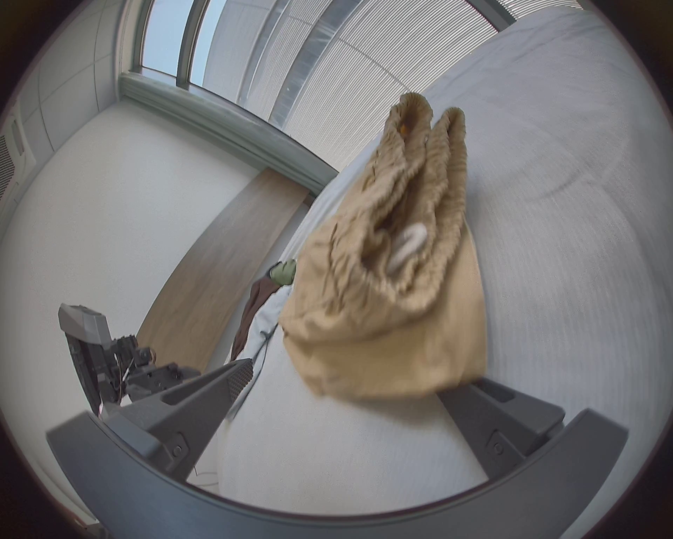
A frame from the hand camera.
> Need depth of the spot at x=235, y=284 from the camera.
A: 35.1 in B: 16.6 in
A
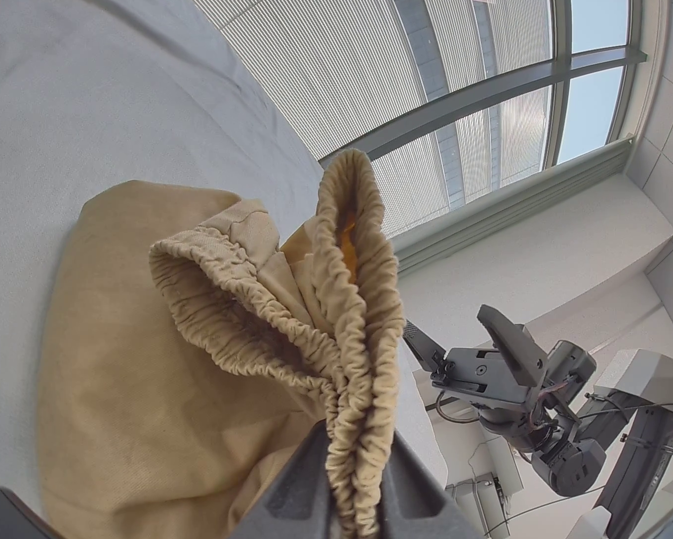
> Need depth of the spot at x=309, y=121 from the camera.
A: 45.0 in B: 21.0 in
A
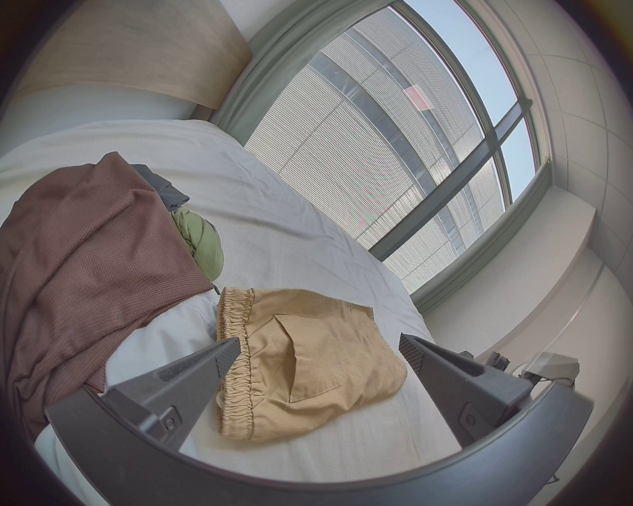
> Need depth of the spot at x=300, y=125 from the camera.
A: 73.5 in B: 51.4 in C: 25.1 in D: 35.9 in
D
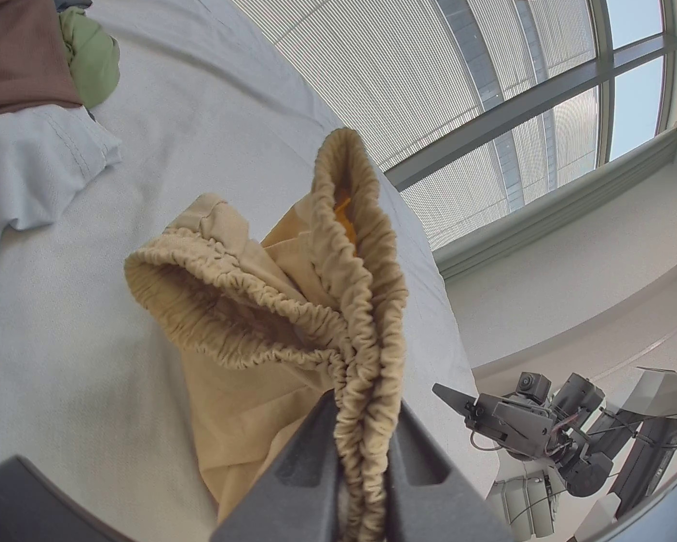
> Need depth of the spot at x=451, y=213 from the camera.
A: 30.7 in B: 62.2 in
B
